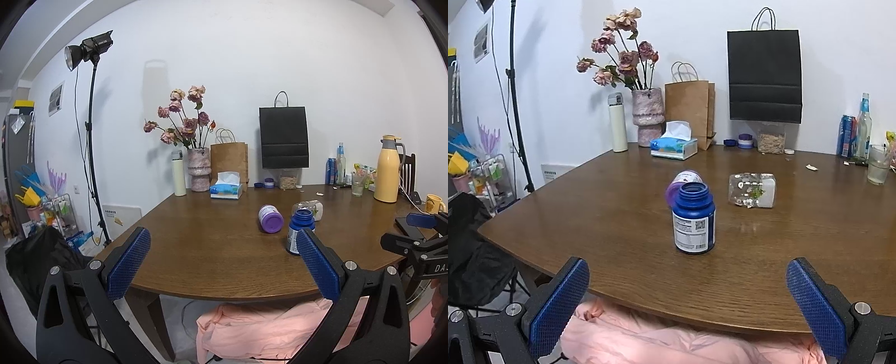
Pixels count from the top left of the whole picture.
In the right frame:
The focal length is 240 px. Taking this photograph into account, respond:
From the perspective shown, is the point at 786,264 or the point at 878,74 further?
the point at 878,74

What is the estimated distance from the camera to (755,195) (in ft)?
1.432

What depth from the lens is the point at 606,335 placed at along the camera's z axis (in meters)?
0.279

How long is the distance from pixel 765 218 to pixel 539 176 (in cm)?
156.0

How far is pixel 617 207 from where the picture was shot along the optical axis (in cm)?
49.9

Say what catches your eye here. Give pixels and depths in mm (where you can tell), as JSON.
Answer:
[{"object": "counter", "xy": [807, 254]}, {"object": "clear tumbler", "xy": [752, 191]}, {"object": "upright blue bottle", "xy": [693, 222], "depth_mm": 320}]

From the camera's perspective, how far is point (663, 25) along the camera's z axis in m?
0.837

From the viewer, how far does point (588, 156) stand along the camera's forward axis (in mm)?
1257

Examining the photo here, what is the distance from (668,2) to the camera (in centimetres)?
78.7

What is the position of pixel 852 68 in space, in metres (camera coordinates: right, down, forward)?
(0.661, -0.436, 0.620)

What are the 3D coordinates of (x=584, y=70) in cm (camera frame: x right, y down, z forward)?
(-38.0, -47.4, 89.0)

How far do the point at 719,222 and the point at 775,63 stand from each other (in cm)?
56.9

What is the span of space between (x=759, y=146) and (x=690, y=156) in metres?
0.254

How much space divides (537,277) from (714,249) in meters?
0.445

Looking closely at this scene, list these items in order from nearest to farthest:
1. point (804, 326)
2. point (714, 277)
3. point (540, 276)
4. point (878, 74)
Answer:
1. point (804, 326)
2. point (714, 277)
3. point (540, 276)
4. point (878, 74)

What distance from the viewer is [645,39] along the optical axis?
89.0 cm

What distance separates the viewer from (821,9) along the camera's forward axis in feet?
1.894

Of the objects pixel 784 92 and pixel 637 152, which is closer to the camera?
pixel 784 92
